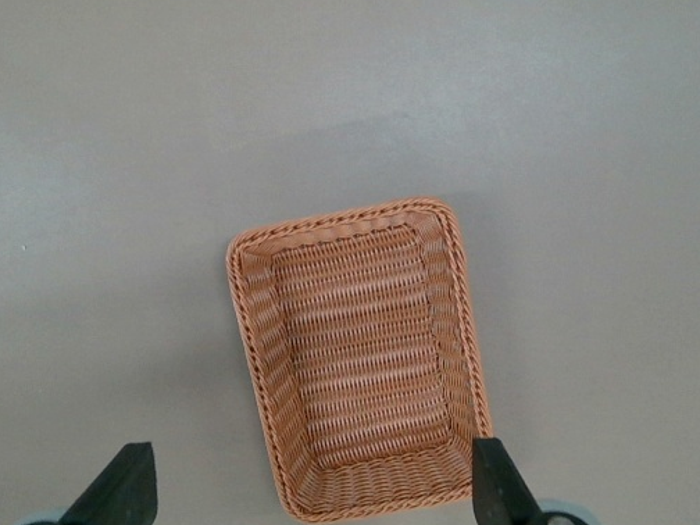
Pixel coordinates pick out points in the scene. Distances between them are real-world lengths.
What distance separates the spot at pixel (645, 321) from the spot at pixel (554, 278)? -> around 11.8 centimetres
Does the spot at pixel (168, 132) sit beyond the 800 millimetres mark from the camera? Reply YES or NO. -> NO
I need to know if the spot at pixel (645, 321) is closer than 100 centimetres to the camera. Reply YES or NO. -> YES
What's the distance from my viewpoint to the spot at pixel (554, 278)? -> around 61.1 centimetres
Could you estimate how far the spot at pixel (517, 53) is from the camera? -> around 57.0 centimetres
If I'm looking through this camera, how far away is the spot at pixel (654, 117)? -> around 57.6 centimetres
